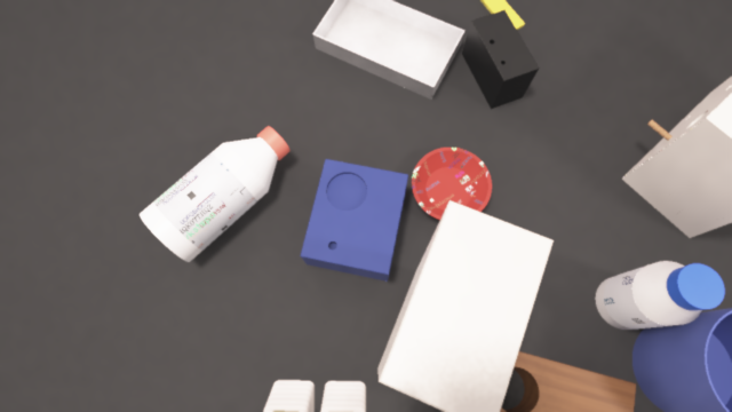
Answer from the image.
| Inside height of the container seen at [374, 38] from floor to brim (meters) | 0.021 |
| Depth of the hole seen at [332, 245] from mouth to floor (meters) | 0.007 |
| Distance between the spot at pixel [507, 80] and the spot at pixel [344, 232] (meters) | 0.202 |
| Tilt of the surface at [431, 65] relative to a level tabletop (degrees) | 0 |
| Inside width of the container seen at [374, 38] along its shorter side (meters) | 0.070 |
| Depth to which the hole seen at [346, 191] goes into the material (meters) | 0.004 |
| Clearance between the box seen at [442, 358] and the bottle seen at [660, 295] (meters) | 0.108 |
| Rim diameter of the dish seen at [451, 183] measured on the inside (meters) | 0.067 |
